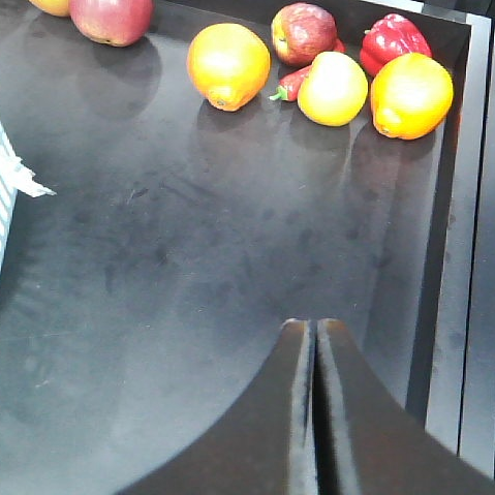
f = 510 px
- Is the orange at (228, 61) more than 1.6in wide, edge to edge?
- Yes
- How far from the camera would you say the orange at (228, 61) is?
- It's about 0.557m away.
